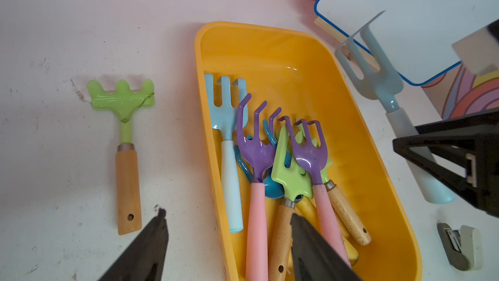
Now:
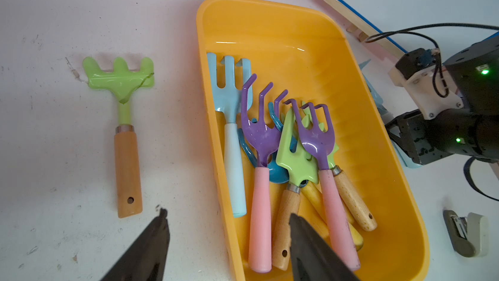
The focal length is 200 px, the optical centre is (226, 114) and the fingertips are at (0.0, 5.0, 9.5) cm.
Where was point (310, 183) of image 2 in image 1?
[305, 198]
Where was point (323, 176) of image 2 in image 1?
[317, 191]
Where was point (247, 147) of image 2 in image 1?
[243, 163]
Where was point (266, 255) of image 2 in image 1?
[262, 271]
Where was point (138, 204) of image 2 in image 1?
[137, 221]
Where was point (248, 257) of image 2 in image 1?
[245, 273]
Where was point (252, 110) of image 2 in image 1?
[248, 127]
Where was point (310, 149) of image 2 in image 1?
[304, 165]
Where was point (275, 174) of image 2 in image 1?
[271, 190]
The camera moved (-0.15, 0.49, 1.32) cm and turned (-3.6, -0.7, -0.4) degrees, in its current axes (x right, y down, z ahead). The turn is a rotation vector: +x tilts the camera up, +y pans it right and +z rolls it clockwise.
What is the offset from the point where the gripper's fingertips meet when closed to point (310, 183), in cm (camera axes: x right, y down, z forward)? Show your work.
In image 1: (305, 198)
Lens distortion: small
Without the rotation = (305, 198) rotated by (3.6, 0.7, 0.4) degrees = (305, 184)
Shift in x = 305 − 310 = -5 px, too small to triangulate
Estimated depth ≈ 26.9 cm
Right of the camera ≈ 11.2 cm
Down from the camera ≈ 8.6 cm
Offset = (right, down, depth) − fingertips = (11.2, 8.6, 26.9) − (0.0, 5.0, 9.5) = (11.2, 3.6, 17.4) cm
Between the fingers? no
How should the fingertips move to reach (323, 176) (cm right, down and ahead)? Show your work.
In image 1: (317, 191)
Lens distortion: small
Without the rotation = (317, 191) rotated by (3.6, 0.7, 0.4) degrees = (317, 178)
Shift in x = 317 − 323 = -6 px, too small to triangulate
Estimated depth ≈ 26.3 cm
Right of the camera ≈ 12.7 cm
Down from the camera ≈ 7.6 cm
Offset = (right, down, depth) − fingertips = (12.7, 7.6, 26.3) − (0.0, 5.0, 9.5) = (12.7, 2.6, 16.8) cm
Between the fingers? no
